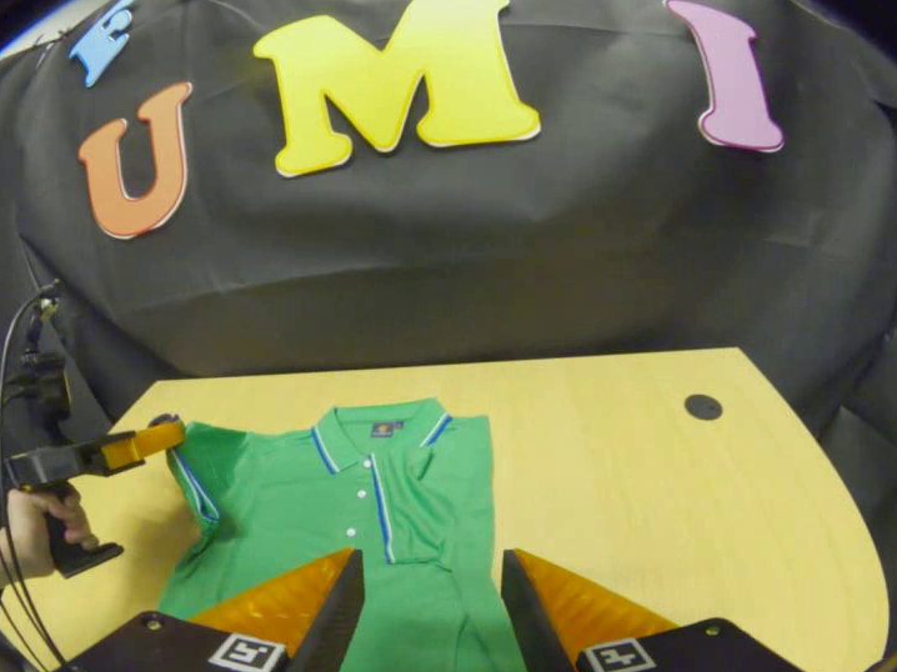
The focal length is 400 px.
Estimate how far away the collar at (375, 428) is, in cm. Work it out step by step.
True size ≈ 17.3 cm
Edges: (315, 446), (444, 408)
Size in pixels = sqrt((444 - 315)^2 + (446 - 408)^2) = 134 px
Depth = focal length * true size / size in pixels = 400 * 17.3 / 134 = 51.6 cm
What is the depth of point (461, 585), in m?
0.30
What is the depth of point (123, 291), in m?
0.56
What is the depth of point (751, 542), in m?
0.27
